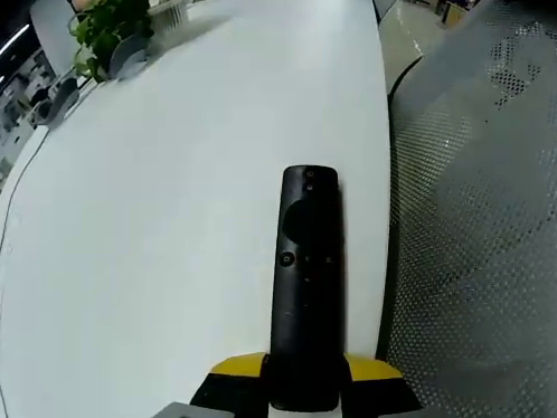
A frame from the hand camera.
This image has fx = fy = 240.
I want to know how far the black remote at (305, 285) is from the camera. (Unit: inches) 4.5 in
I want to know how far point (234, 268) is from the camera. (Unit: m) 0.146 m
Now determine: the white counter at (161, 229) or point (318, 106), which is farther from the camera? point (318, 106)
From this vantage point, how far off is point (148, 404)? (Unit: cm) 10.4 cm
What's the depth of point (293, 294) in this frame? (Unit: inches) 4.4 in
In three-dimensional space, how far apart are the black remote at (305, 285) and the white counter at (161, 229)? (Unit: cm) 12.0 cm
